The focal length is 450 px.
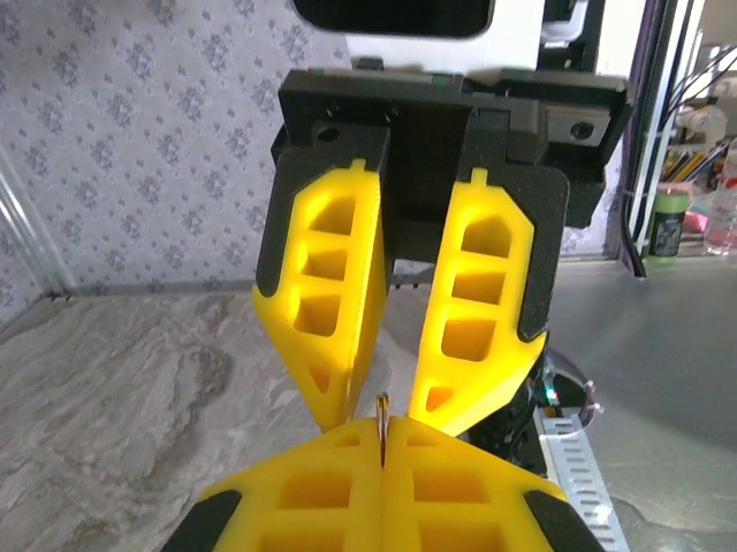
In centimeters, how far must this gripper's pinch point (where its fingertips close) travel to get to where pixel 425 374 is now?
1.8

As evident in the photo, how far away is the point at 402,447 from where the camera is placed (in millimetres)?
77

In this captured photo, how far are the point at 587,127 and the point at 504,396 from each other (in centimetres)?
7.9

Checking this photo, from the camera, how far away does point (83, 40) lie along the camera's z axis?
2.105 feet

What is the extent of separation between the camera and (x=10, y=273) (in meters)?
0.78

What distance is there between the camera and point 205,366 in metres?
0.61

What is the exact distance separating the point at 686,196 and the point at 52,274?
109.8 centimetres

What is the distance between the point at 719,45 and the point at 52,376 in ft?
3.23

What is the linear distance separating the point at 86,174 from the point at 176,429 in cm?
49.0

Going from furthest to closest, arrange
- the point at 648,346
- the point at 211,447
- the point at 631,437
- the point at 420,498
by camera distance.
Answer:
the point at 648,346 > the point at 211,447 > the point at 631,437 > the point at 420,498

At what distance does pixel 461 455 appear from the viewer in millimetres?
73

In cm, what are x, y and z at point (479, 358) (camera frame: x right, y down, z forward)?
(2.5, 1.9, 10.7)

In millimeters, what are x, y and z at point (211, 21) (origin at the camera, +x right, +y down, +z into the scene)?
(-225, -353, 618)

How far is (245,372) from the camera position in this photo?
0.59m

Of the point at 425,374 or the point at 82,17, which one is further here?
the point at 82,17

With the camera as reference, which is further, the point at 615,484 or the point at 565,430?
the point at 565,430

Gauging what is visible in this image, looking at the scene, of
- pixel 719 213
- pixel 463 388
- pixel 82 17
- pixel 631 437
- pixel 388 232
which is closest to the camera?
pixel 463 388

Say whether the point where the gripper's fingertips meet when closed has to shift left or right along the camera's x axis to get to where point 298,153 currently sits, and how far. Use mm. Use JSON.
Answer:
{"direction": "left", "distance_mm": 21}

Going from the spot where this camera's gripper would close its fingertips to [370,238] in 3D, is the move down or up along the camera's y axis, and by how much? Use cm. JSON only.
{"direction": "up", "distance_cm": 4.4}

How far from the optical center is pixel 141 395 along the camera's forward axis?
0.57 meters

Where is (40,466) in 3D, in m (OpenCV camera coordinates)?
(-0.367, 0.209, 0.492)

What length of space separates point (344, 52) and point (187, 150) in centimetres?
29.5

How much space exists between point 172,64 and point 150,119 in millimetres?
94

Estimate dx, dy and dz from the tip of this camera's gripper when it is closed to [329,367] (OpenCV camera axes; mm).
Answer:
(-11, -15, 9)

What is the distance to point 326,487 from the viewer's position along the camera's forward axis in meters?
0.07

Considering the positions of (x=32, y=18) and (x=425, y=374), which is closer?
(x=425, y=374)

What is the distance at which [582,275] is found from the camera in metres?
0.70
